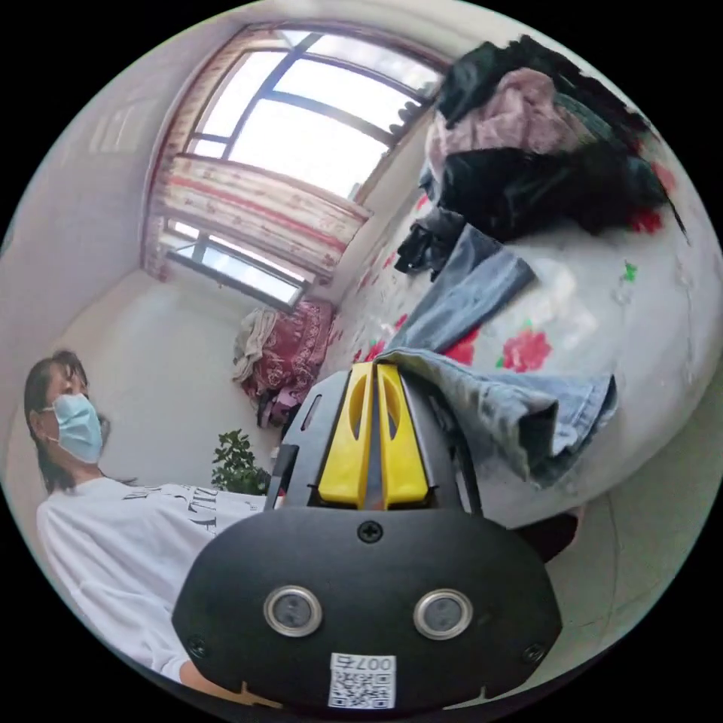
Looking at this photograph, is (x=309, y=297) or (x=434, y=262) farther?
(x=309, y=297)

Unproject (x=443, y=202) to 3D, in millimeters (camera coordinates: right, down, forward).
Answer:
(219, -447, 434)

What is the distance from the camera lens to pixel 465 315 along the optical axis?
38.5 cm

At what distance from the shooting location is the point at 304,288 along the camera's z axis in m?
2.09

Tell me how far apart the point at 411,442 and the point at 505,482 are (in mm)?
236

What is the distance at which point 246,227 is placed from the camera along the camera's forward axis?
1485mm

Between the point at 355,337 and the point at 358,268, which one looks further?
the point at 358,268

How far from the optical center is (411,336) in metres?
0.50

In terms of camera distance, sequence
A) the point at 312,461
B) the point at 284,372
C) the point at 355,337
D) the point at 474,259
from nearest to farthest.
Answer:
the point at 312,461, the point at 474,259, the point at 355,337, the point at 284,372

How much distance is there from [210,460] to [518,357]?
181.7cm

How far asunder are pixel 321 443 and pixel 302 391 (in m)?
1.50

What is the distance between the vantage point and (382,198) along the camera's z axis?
136.0 centimetres

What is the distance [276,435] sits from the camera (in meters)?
1.60

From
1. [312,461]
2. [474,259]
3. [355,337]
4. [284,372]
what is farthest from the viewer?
[284,372]

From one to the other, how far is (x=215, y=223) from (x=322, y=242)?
3.584ft

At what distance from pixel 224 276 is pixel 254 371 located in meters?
0.89

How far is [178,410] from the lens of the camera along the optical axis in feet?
4.26

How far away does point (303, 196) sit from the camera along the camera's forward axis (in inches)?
52.83

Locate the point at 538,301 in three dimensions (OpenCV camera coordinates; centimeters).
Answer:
(27.5, -10.6, 24.9)

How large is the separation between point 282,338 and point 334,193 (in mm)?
1296

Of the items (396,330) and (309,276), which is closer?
(396,330)

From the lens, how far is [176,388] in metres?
1.38

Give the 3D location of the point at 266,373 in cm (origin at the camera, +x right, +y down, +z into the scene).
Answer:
(-70.4, 2.4, 147.4)
